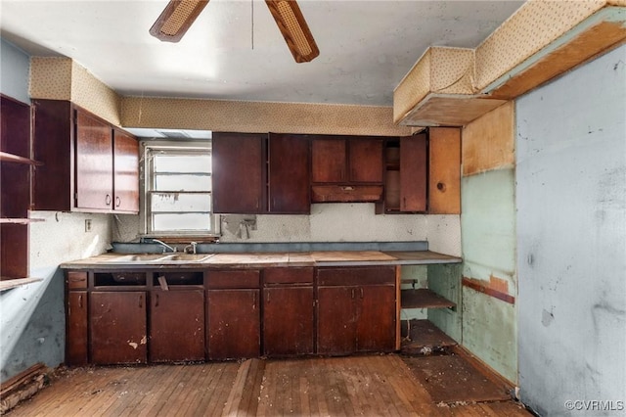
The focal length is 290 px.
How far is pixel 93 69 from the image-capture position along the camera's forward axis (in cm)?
238

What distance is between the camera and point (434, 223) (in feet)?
10.9

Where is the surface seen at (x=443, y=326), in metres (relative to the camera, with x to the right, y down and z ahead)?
(1.41, 1.28, 3.12)

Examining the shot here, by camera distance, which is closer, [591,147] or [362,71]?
[591,147]

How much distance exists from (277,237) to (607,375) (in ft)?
8.99

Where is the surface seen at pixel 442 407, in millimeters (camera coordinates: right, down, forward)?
(913, 1402, 2027)

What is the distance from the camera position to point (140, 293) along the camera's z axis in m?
2.55

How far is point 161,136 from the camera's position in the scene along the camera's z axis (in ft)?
10.6

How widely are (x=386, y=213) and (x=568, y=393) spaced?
1.98 meters

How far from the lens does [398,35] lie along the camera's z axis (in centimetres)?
192

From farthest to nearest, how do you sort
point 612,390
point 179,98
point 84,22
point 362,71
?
1. point 179,98
2. point 362,71
3. point 84,22
4. point 612,390

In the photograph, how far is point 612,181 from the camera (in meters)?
1.47

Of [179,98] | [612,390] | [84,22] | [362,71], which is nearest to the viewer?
[612,390]

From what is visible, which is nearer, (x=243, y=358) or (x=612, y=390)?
(x=612, y=390)

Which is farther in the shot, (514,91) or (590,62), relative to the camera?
(514,91)

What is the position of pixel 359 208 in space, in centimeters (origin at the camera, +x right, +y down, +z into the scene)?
(55, 1, 343)

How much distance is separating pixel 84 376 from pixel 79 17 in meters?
2.68

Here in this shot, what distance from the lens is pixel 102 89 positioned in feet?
8.53

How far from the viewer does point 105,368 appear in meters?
2.50

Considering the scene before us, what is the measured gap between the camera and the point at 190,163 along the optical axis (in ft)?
11.2

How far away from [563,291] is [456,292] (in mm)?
1193

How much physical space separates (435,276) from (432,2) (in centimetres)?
264

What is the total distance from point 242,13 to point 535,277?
2.54m
